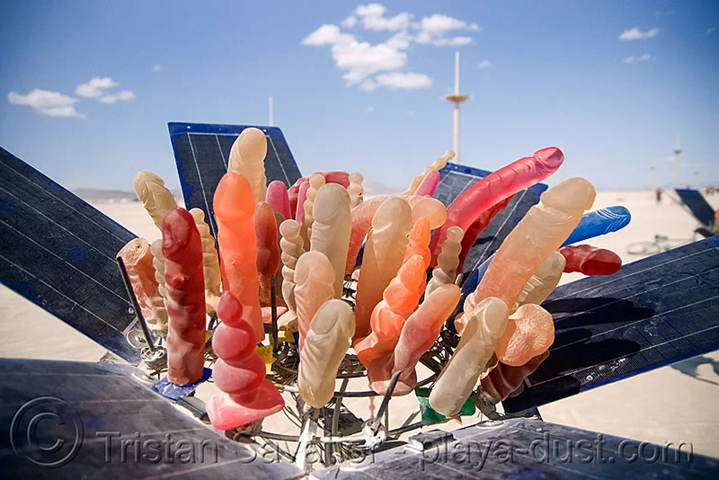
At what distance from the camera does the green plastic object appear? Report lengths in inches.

30.7 inches.

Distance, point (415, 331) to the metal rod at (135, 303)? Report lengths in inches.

12.5 inches.

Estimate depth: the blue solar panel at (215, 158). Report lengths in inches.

42.7 inches.

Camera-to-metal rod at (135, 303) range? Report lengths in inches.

27.9 inches.

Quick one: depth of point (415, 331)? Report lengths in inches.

24.0 inches.

